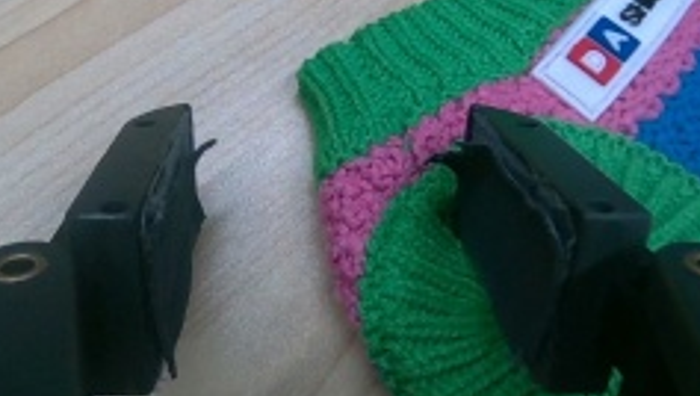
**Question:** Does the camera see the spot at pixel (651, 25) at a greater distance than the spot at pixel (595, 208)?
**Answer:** yes

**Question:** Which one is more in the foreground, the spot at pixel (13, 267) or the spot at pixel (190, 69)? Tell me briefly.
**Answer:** Closer: the spot at pixel (13, 267)

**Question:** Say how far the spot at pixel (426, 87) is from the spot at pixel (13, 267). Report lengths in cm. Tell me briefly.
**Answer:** About 6.9 centimetres, straight-line.

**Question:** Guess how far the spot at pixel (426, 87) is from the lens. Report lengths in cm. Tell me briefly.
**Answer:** Estimated at 10.7 centimetres.

